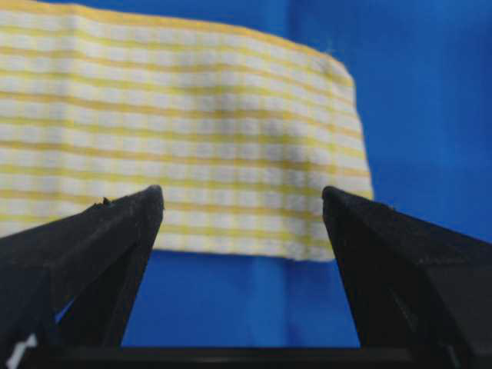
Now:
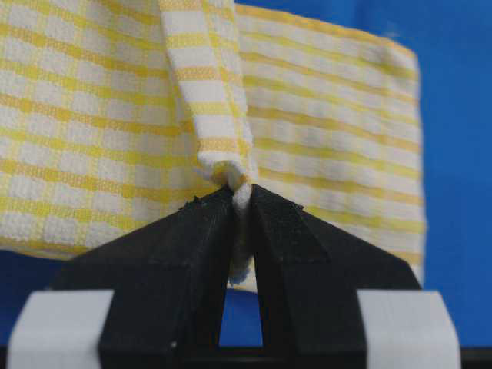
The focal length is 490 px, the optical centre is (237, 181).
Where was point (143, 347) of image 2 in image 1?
on the gripper
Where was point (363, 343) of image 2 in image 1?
on the gripper
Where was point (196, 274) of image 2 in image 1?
on the gripper
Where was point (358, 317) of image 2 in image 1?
on the gripper
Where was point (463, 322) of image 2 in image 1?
hidden
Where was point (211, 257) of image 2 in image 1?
on the gripper
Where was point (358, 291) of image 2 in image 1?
on the gripper
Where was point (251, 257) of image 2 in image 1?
on the gripper
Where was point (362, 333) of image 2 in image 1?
on the gripper
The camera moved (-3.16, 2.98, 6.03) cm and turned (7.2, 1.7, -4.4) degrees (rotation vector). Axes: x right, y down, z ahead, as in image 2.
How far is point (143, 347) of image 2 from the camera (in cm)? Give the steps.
Same point in image 1: it moves with the camera, so can't triangulate
Depth by eye: about 6.7 cm
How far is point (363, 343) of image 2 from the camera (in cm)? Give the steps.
Same point in image 1: it moves with the camera, so can't triangulate
Depth by eye: about 6.8 cm
